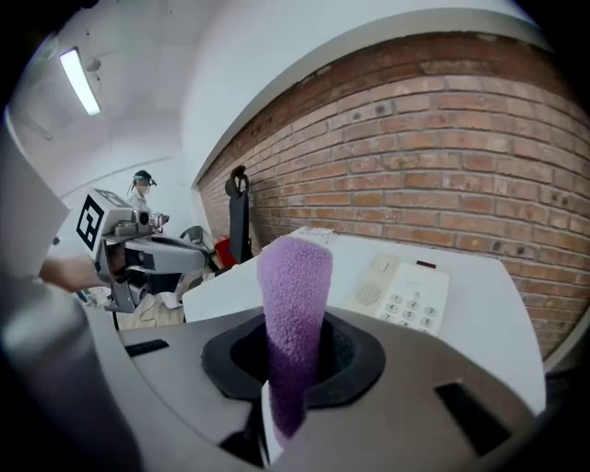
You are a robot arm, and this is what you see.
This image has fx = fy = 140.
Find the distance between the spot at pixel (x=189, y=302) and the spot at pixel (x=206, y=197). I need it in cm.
227.3 centimeters

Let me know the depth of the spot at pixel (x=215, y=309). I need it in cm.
28.9 centimeters

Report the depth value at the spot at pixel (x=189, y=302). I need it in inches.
12.3 inches

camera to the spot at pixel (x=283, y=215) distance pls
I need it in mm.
828 millimeters

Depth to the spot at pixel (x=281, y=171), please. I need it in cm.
71.6 centimeters

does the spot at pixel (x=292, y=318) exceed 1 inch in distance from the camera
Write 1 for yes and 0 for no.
1

